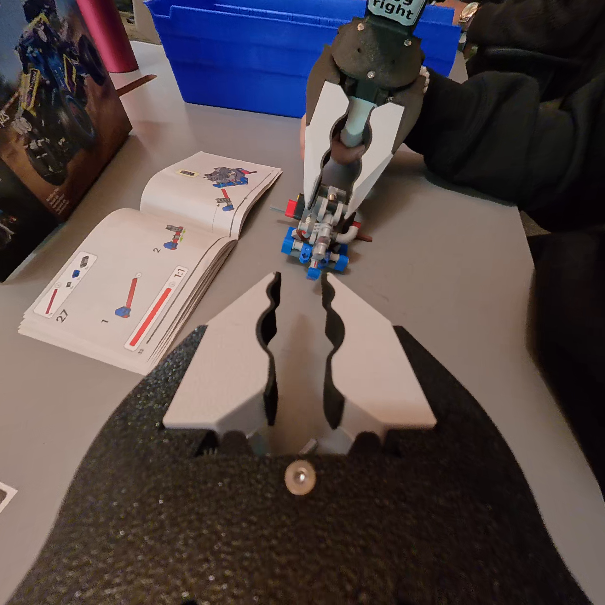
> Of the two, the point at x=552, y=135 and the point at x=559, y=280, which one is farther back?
the point at x=552, y=135
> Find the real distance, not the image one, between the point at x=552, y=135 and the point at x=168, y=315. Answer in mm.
409 millimetres
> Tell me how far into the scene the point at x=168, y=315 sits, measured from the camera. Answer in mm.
184 millimetres
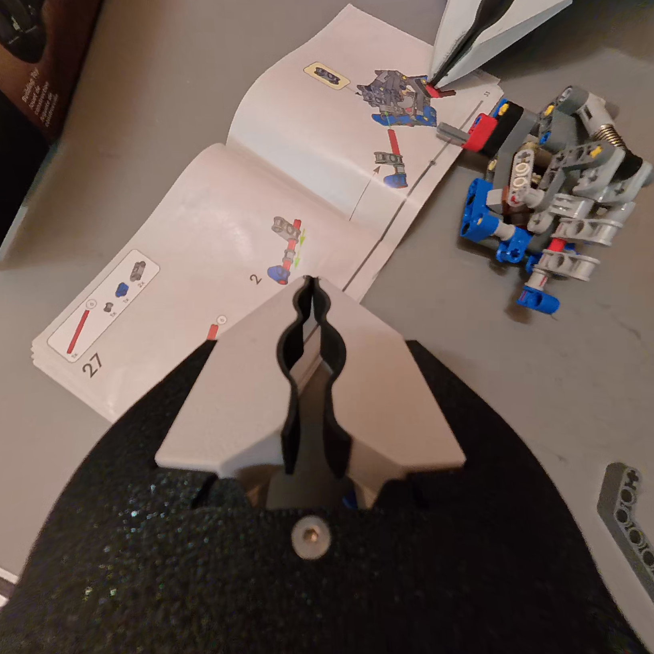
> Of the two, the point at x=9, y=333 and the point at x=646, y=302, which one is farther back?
the point at x=646, y=302
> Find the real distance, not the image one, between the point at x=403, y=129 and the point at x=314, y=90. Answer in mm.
49 millimetres
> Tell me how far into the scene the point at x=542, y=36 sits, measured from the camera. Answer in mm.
200 millimetres
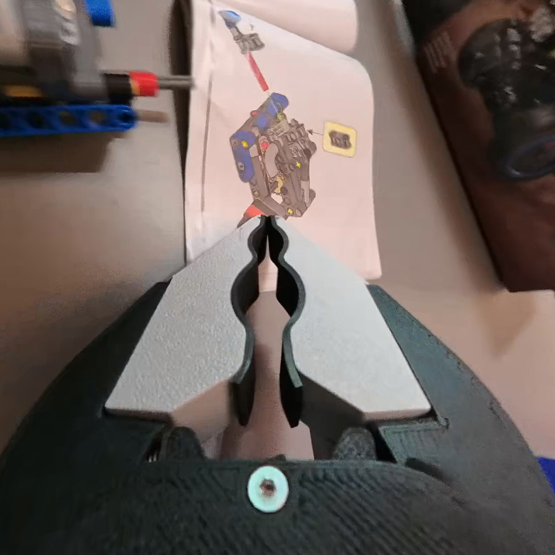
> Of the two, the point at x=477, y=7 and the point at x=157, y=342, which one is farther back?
the point at x=477, y=7
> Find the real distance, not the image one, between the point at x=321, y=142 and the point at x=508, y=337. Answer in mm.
200 millimetres
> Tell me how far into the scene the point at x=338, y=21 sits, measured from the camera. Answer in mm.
184 millimetres
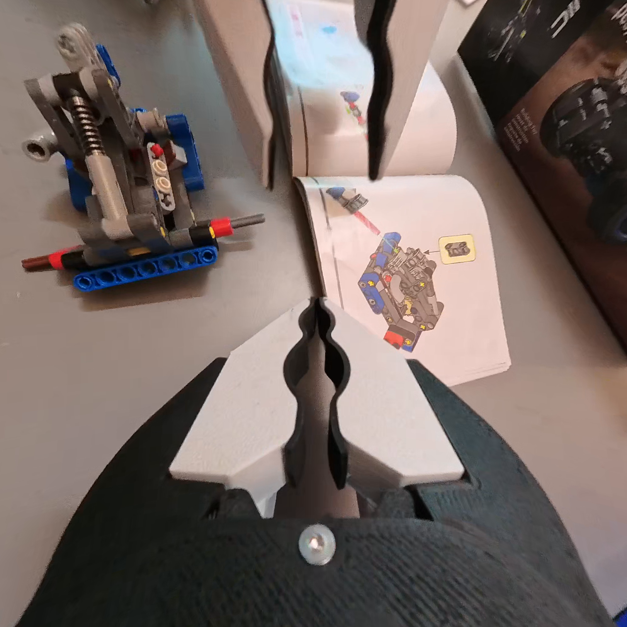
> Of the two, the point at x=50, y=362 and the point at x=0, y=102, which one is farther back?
the point at x=0, y=102
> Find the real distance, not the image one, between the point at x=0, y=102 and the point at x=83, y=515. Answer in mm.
196 millimetres
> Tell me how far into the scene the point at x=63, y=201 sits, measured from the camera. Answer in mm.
147 millimetres
